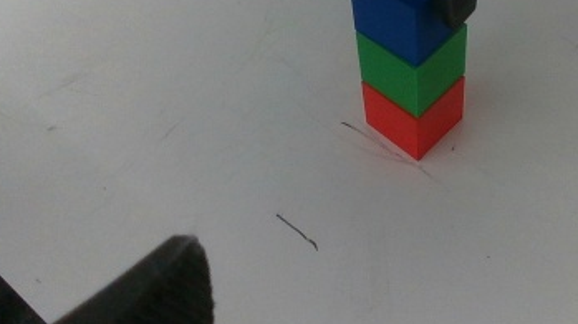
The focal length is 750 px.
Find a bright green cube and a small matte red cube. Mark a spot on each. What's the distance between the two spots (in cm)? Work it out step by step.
Bright green cube: at (411, 85), depth ~ 45.2 cm
Small matte red cube: at (411, 131), depth ~ 49.7 cm
Gap across the image ~ 3.1 cm
Depth gap = 49.7 - 45.2 = 4.5 cm
Distance = sqrt(gap across the image**2 + depth gap**2) = sqrt(3.1**2 + 4.5**2) = 5.5 cm
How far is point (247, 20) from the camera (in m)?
0.61
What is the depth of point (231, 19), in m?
0.62
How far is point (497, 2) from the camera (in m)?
0.62
